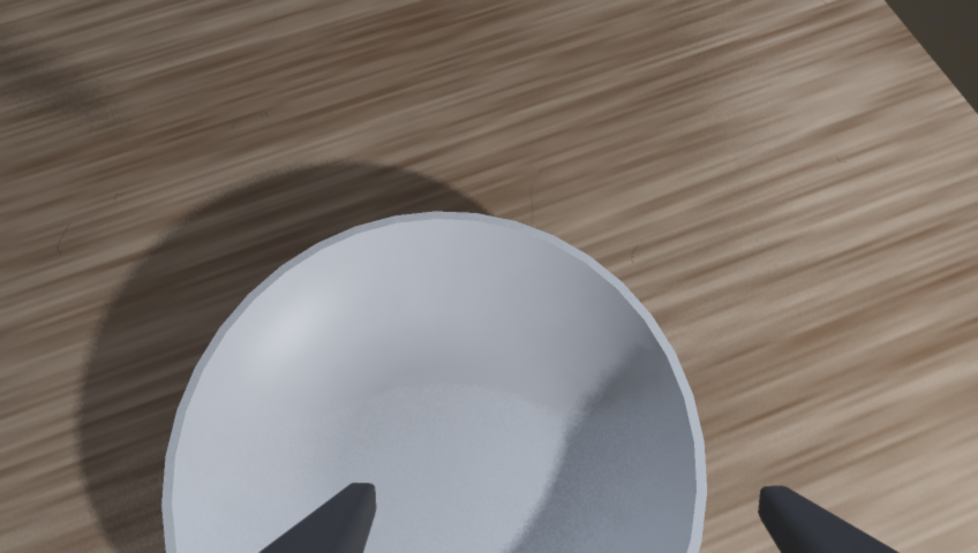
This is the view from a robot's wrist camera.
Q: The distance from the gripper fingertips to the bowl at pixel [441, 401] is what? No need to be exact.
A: The fingertips are 14 centimeters from the bowl.
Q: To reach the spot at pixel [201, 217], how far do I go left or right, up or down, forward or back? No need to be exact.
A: You'd move 13 centimeters to the left, 2 centimeters up and 17 centimeters forward.
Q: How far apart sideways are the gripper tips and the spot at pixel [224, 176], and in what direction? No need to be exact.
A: About 13 centimeters to the left.
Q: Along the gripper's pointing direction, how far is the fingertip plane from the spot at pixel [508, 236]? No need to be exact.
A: Approx. 14 centimeters.
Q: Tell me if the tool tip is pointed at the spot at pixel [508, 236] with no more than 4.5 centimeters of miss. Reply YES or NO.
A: YES.
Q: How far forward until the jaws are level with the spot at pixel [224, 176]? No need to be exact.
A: Around 19 centimeters to go.
